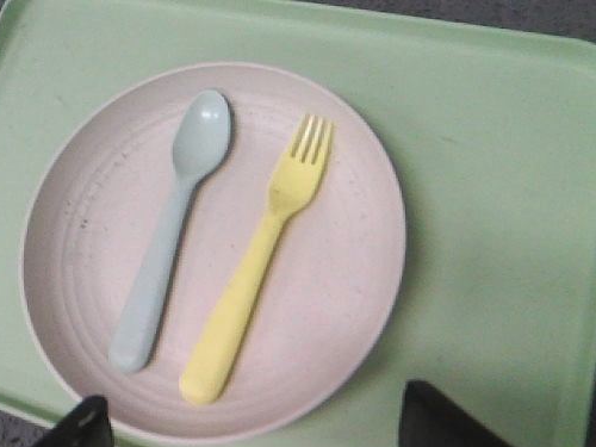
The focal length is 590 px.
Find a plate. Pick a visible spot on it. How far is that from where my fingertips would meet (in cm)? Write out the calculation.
Where the fingertips would meet: pixel (265, 433), depth ≈ 11.7 cm
Plate: pixel (329, 292), depth ≈ 29.9 cm
Forward = object depth − fingertip depth = 29.9 − 11.7 = 18.2 cm
Right of the fingertips ≈ 3.7 cm
Down from the fingertips ≈ -2.2 cm
Total distance = √(forward² + right² + down²) = √(18.2² + 3.7² + (-2.2)²) = 18.7 cm
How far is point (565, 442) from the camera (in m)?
0.25
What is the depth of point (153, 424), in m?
0.28
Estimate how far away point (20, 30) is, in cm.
40.0
